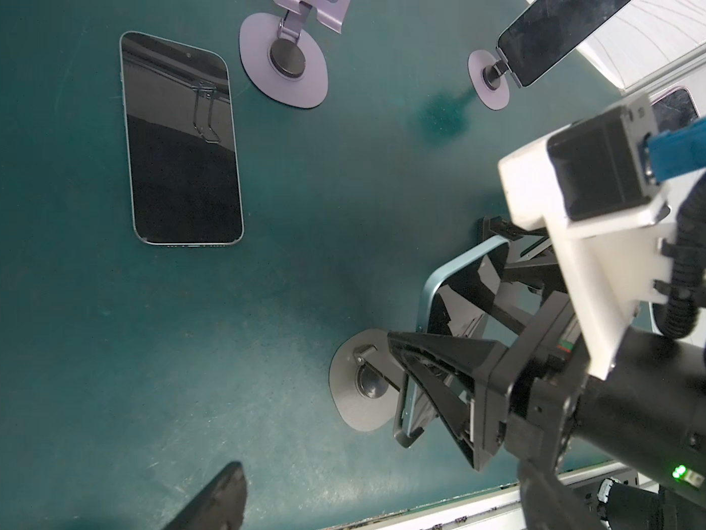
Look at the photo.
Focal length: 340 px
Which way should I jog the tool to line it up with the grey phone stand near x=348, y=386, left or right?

left

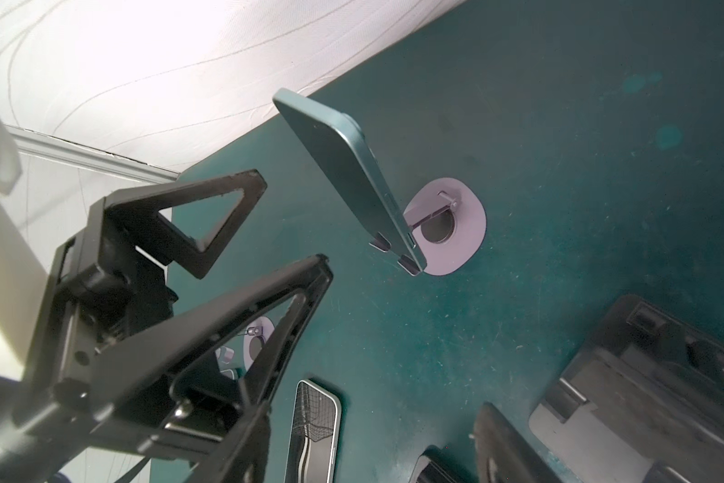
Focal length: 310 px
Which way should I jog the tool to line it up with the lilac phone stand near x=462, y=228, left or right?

right

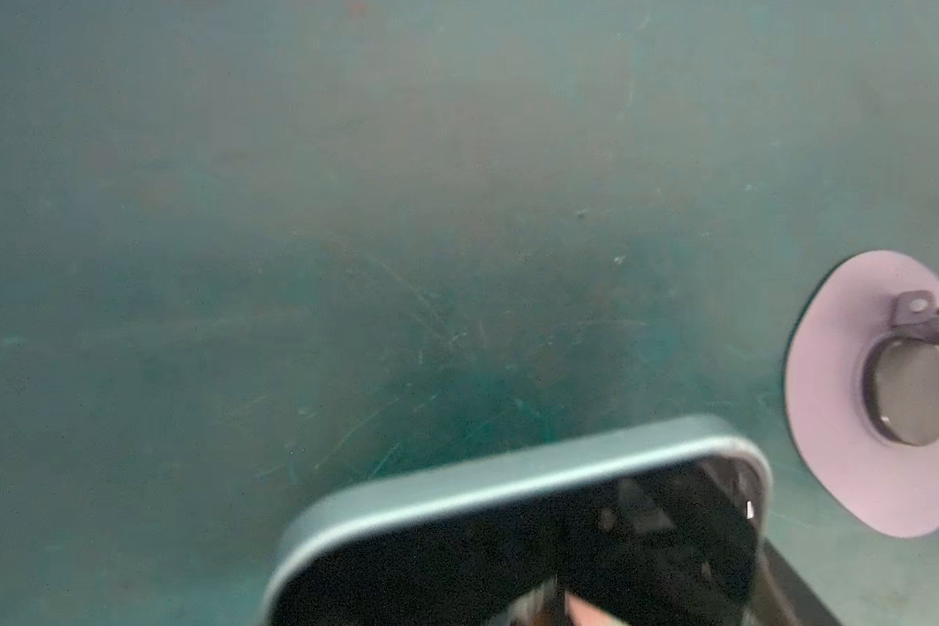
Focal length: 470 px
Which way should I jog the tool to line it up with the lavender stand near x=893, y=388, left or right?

right

